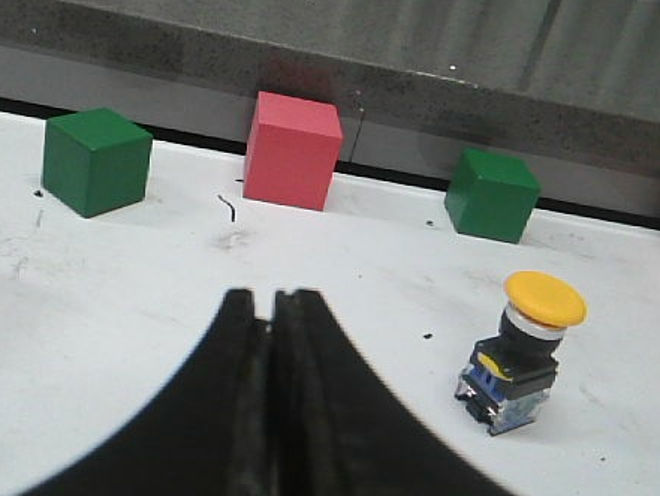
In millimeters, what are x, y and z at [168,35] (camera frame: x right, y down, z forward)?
(-118, -154, 518)

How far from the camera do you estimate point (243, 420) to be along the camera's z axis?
8.4 centimetres

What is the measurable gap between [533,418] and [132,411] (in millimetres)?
201

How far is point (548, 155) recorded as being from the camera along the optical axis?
23.49 inches

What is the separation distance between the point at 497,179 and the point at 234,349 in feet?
1.497

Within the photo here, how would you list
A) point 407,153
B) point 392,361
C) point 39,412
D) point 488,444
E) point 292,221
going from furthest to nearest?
1. point 407,153
2. point 292,221
3. point 392,361
4. point 488,444
5. point 39,412

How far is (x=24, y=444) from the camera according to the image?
0.302 meters

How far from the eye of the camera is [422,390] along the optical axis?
0.395 metres

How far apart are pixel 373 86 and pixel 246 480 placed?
501 millimetres

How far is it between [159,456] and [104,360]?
0.978 ft

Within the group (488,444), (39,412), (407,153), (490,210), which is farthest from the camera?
(407,153)

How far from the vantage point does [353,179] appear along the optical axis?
0.587 m

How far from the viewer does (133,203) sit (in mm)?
473

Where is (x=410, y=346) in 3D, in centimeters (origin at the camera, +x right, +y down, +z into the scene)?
(4.5, 5.5, 42.4)

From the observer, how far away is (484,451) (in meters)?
0.369

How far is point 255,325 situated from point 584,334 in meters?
0.405

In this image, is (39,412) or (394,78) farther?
(394,78)

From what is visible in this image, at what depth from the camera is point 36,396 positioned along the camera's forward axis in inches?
12.74

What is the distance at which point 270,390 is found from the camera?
111 millimetres

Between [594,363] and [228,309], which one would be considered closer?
[228,309]

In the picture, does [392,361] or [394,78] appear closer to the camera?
[392,361]

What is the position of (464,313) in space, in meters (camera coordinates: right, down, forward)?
(0.082, 0.040, 0.465)

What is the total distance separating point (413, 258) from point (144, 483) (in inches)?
17.56
